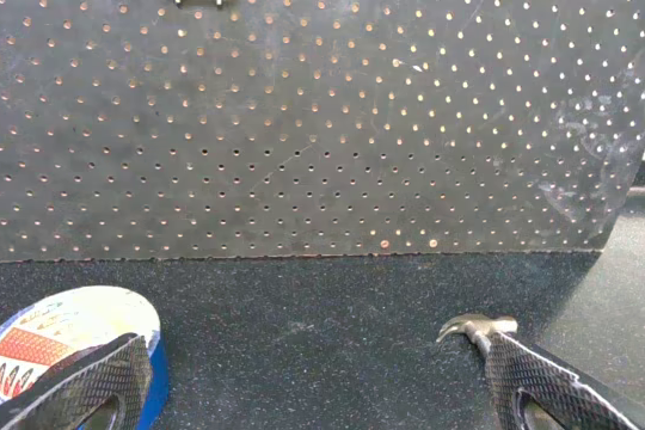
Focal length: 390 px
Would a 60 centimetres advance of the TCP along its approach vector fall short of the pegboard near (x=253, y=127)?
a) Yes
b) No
b
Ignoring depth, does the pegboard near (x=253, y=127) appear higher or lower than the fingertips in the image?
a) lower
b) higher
b
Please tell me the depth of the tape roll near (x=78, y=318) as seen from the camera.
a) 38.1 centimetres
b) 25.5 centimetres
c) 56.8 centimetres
b
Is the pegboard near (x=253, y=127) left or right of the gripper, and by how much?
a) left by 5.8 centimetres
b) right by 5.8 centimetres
a
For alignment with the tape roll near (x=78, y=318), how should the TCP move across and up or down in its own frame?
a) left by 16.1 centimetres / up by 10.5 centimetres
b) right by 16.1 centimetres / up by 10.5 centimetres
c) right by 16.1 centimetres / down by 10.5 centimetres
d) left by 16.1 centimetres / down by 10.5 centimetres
d
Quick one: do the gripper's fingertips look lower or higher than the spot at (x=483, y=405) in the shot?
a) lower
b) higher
b
